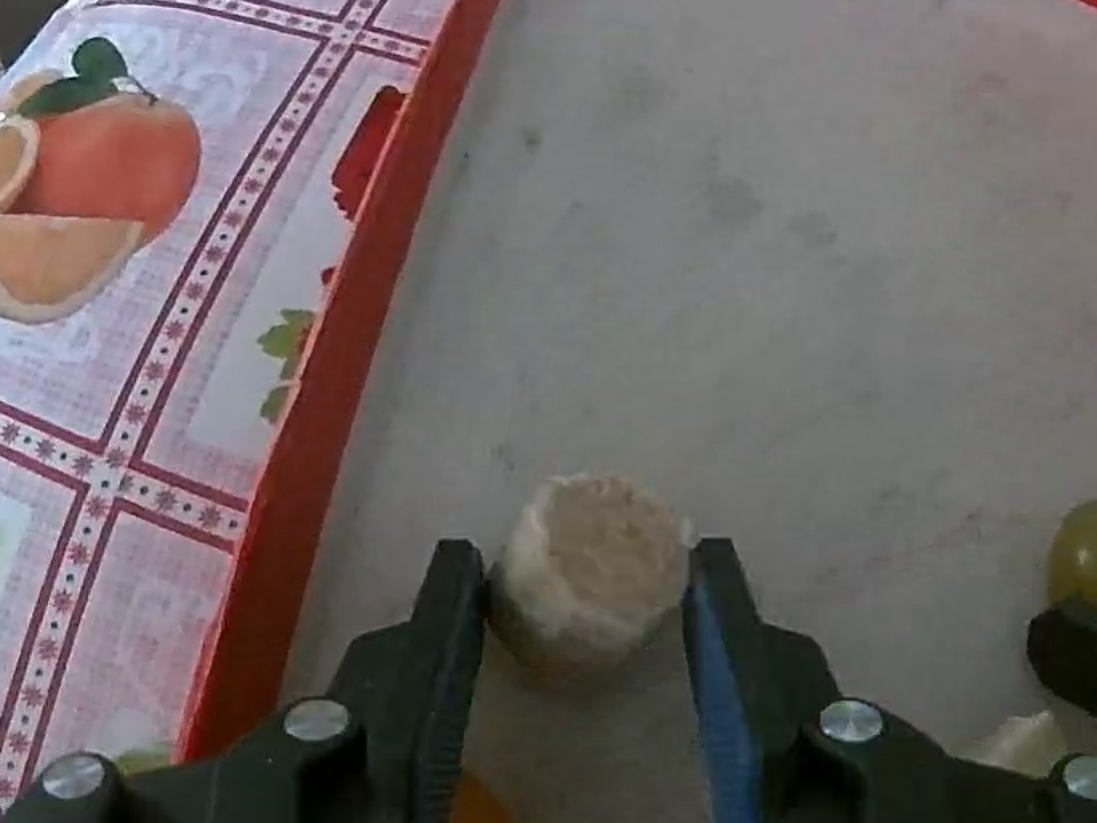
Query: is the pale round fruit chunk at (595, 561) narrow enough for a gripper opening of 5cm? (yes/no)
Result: yes
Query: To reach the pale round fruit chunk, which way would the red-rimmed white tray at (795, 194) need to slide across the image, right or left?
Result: left
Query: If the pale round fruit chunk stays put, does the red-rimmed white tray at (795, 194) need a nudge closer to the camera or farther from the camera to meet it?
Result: closer
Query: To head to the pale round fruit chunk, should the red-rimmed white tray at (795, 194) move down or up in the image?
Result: down
